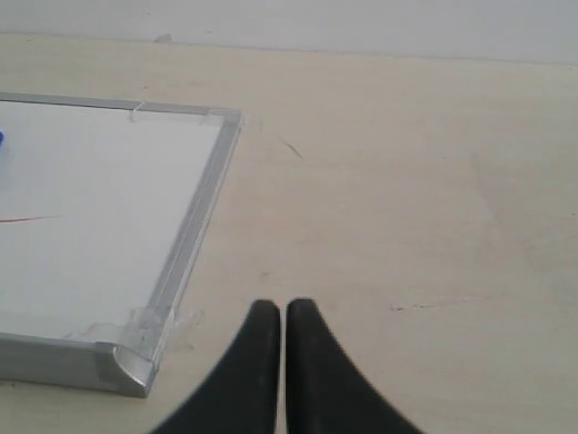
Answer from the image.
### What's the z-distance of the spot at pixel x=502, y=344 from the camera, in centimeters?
It's roughly 32.3 cm from the lens.

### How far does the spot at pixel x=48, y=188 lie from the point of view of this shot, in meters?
The spot at pixel x=48, y=188 sits about 0.433 m away.

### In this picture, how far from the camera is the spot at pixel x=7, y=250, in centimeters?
About 37.9 cm.

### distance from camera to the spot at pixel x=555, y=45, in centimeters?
Approximately 61.2 cm.

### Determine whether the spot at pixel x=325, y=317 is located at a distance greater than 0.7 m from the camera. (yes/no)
no

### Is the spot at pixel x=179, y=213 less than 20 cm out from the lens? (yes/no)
no

